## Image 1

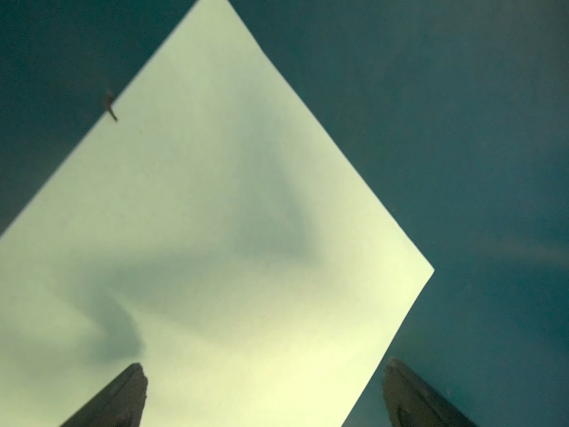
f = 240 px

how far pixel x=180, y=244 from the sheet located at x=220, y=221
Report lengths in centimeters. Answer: Going straight from pixel x=180, y=244 to the sheet located at x=220, y=221 covers 2.0 centimeters.
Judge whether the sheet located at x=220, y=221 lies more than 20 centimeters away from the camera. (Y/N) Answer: N
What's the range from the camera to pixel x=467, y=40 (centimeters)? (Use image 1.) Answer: The photo places pixel x=467, y=40 at a depth of 16.9 centimeters.
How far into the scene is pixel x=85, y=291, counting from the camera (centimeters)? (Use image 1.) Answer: The range from the camera to pixel x=85, y=291 is 8.6 centimeters.
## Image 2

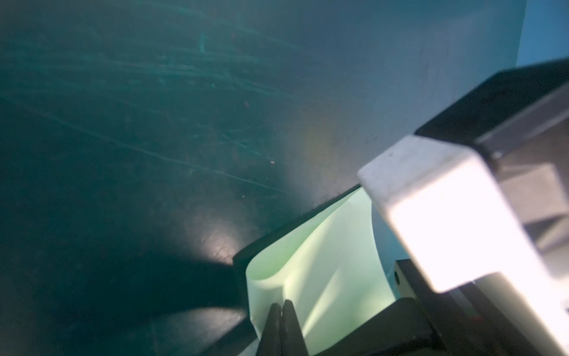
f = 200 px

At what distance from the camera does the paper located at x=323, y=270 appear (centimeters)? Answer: The distance between the lens and the paper located at x=323, y=270 is 11.2 centimeters.
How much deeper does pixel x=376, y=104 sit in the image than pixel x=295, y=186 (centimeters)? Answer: Taking pixel x=295, y=186 as the reference, pixel x=376, y=104 is farther away by 2.8 centimeters.
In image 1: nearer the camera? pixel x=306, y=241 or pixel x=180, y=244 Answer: Comparing pixel x=306, y=241 with pixel x=180, y=244, the nearer to the camera is pixel x=180, y=244.
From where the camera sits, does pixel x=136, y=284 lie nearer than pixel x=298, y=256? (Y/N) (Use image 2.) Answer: Y
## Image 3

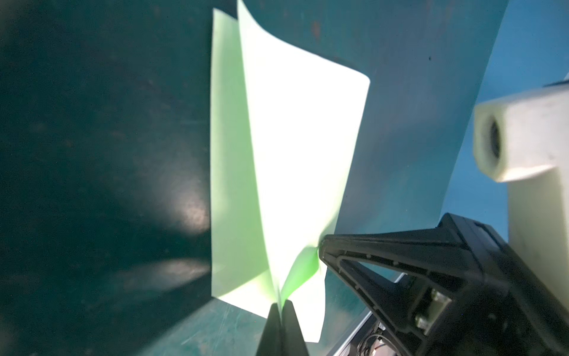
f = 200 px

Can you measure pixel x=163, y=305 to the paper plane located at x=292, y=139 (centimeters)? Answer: Taking depth into account, pixel x=163, y=305 and the paper plane located at x=292, y=139 are 8.7 centimeters apart.
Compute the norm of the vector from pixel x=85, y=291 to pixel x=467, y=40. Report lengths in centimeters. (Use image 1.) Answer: Straight-line distance, pixel x=85, y=291 to pixel x=467, y=40: 24.8 centimeters.
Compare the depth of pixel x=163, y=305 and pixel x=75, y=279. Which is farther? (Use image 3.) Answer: Looking at pixel x=163, y=305 and pixel x=75, y=279, the one further back is pixel x=163, y=305.
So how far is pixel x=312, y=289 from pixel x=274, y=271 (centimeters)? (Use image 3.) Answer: The estimated distance from pixel x=274, y=271 to pixel x=312, y=289 is 5.5 centimeters.
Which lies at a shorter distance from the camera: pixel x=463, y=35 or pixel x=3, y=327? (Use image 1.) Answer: Between pixel x=463, y=35 and pixel x=3, y=327, the lens is nearest to pixel x=3, y=327.
